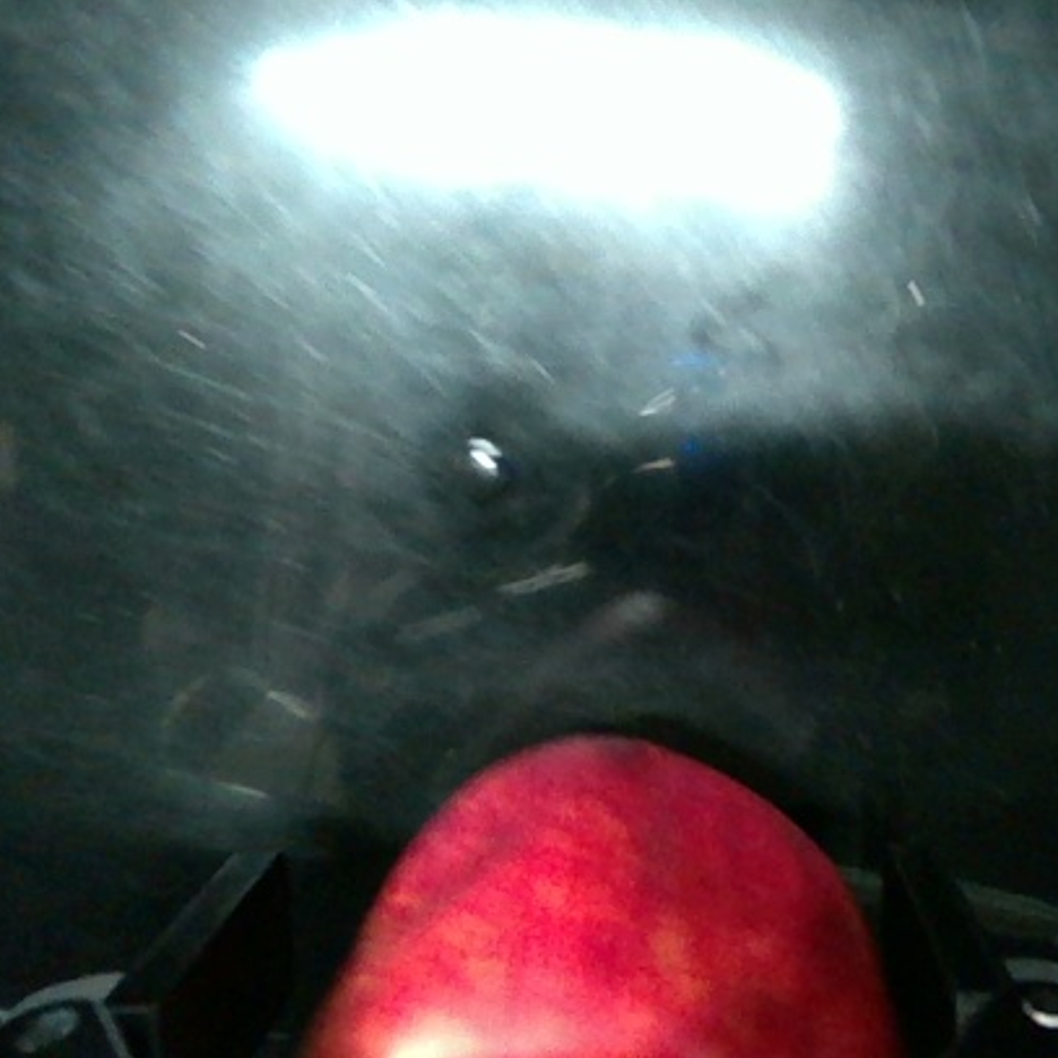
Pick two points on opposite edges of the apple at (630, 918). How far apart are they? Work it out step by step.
Real size ≈ 6.1 cm
Edge pixels: (367, 918), (861, 918)
Size in pixels = 861 − 367 = 494 px
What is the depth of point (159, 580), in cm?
15.6
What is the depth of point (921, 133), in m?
0.138
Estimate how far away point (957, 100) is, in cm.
13.7
